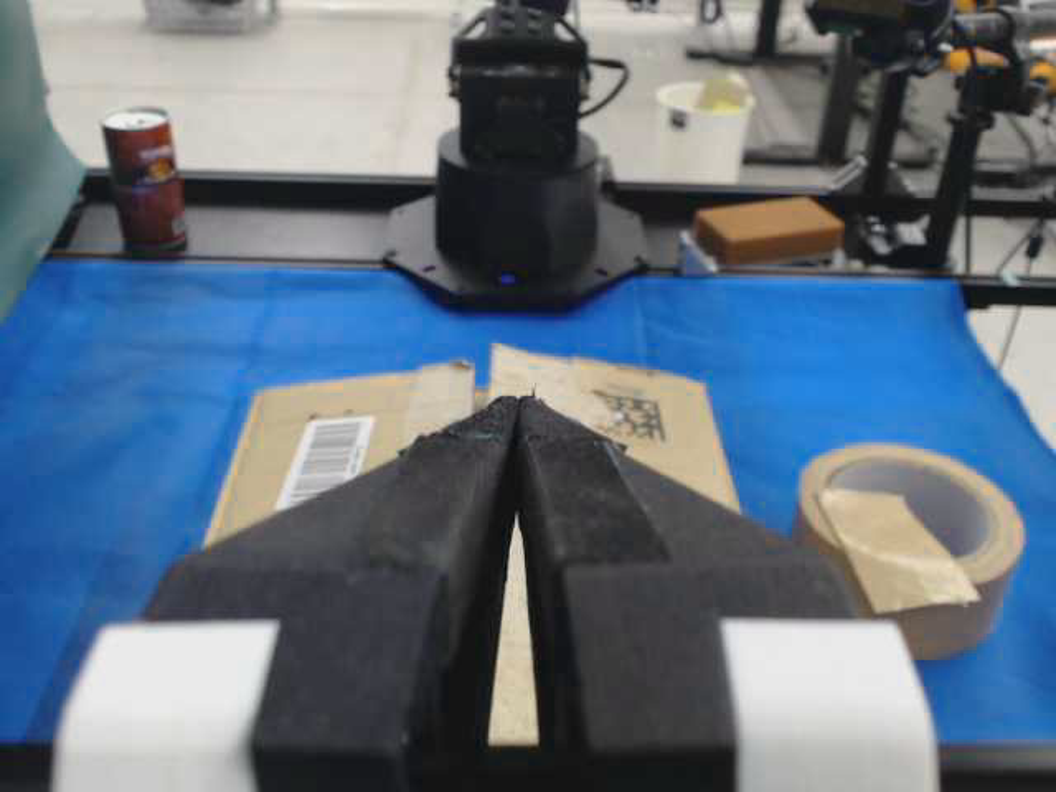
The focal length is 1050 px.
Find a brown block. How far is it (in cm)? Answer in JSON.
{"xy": [768, 228], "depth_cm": 82.4}
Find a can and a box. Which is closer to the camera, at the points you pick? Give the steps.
Can: pixel (146, 174), depth ≈ 81.3 cm
Box: pixel (315, 447), depth ≈ 43.4 cm
Comparison: 43.4 < 81.3
Closer: box
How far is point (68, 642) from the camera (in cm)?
47.8
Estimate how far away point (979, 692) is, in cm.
47.4
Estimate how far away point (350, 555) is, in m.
0.075
